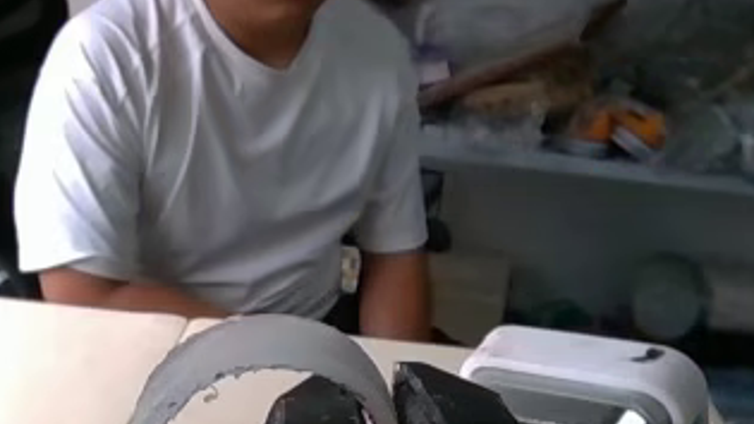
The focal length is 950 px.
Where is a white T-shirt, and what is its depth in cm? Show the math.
Position in the image: (204, 171)
Edges: (31, 101), (417, 175)
Size in the image = √((417 - 31)² + (175 - 101)²) = 393 px
Actual size ≈ 44.7 cm
Distance = focal length × actual size / size in the image = 950 × 44.7 / 393 = 108.1 cm
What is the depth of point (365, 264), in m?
1.180
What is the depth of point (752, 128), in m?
1.423
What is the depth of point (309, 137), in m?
1.040
